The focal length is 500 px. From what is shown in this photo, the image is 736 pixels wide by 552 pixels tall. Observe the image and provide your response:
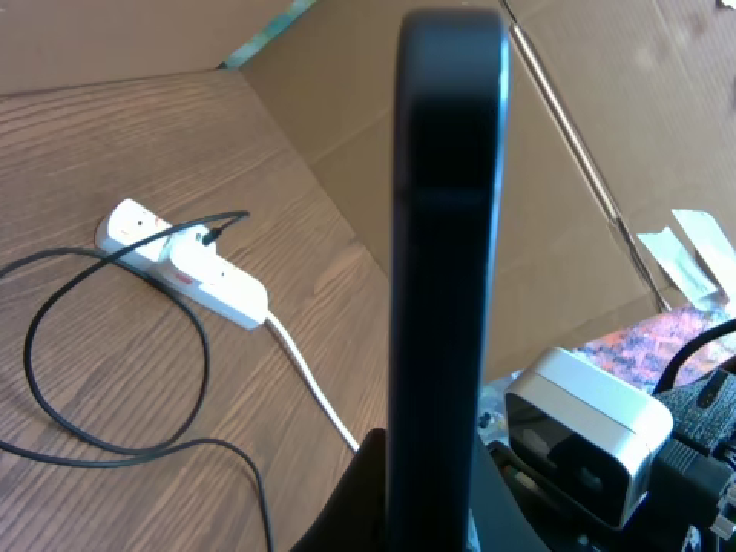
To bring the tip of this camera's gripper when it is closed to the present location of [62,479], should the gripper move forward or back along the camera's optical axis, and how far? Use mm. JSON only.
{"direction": "forward", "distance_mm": 296}

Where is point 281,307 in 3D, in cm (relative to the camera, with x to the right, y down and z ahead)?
(-12.0, 4.4, 70.7)

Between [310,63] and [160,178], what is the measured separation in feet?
1.349

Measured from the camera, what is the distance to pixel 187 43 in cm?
69.4

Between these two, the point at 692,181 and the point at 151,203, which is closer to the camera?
the point at 151,203

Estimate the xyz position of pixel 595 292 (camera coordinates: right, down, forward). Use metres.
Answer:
(0.446, 0.032, 0.946)

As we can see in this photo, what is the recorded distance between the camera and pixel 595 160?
0.844 m

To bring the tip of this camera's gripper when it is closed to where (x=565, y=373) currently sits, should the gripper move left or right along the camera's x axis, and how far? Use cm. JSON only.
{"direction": "right", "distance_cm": 5.7}

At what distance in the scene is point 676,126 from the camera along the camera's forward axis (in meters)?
0.792

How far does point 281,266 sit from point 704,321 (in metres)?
0.819

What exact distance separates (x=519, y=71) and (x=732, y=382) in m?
0.754

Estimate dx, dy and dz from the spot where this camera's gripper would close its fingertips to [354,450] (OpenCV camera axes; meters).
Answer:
(-0.022, 0.205, 0.589)

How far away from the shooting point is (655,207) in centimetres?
85.3

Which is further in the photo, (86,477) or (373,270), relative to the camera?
(373,270)

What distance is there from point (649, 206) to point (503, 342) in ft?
1.270

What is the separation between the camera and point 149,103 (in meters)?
0.682

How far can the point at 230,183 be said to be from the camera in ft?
2.441

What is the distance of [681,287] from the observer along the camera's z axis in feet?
2.957

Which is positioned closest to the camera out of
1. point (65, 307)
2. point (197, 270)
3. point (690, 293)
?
point (65, 307)

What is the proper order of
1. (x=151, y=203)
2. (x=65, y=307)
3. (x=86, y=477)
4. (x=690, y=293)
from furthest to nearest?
1. (x=690, y=293)
2. (x=151, y=203)
3. (x=65, y=307)
4. (x=86, y=477)

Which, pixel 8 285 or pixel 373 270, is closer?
pixel 8 285

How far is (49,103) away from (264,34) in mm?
450

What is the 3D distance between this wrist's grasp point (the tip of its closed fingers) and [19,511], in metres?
0.387

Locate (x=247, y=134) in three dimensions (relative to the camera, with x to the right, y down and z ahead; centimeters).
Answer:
(-20.1, -23.8, 85.2)

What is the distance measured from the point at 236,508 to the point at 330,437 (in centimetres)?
18.0

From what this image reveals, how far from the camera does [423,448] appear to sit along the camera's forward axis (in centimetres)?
5.5

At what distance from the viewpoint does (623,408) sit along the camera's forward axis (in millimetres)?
142
